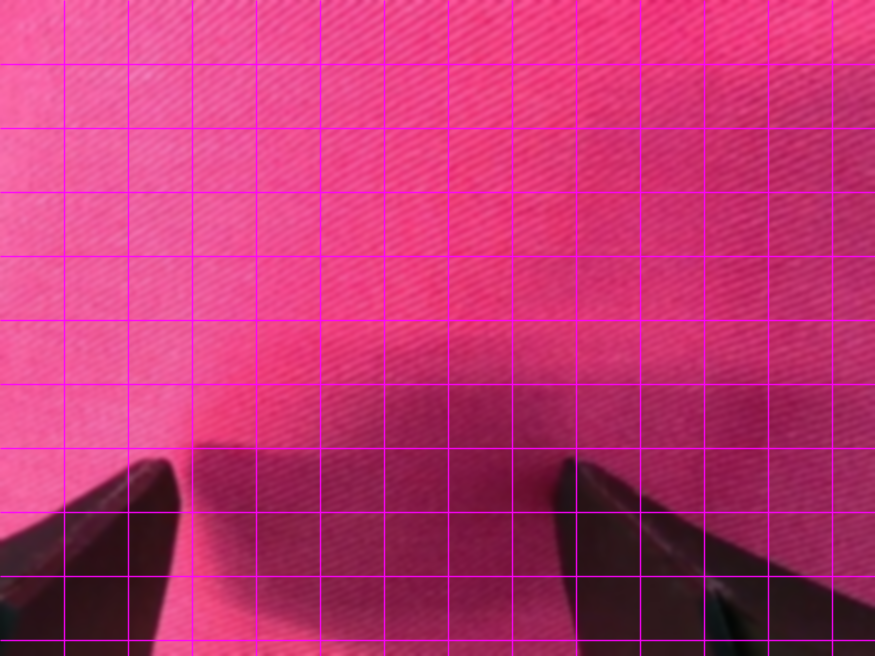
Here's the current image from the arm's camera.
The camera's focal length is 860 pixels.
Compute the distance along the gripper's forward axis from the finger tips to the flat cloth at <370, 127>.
1.5 inches ahead.
